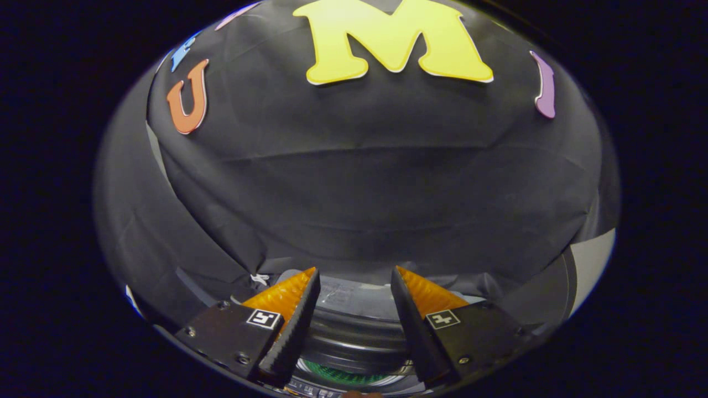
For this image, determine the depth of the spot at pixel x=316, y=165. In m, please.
approximately 0.326 metres
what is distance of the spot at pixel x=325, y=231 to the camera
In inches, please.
approximately 16.8 inches
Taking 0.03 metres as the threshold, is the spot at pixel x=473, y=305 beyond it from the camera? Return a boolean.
true
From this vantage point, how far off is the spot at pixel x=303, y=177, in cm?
approximately 34.9 centimetres
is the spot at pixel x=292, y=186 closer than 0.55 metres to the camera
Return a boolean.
true
